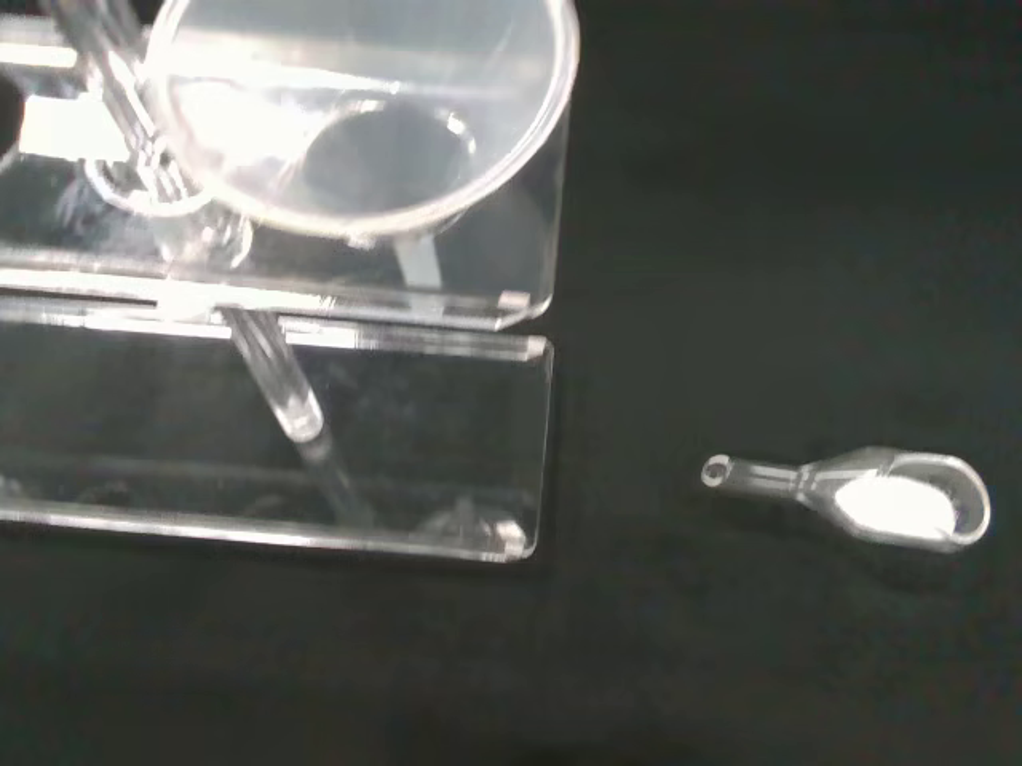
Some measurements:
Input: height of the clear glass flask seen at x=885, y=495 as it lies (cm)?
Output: 2.4 centimeters
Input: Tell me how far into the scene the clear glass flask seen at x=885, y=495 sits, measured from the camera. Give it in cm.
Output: 37.3 centimeters
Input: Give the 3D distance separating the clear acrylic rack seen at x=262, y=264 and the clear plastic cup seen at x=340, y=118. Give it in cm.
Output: 4.3 centimeters
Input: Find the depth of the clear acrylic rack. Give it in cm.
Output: 23.1 centimeters
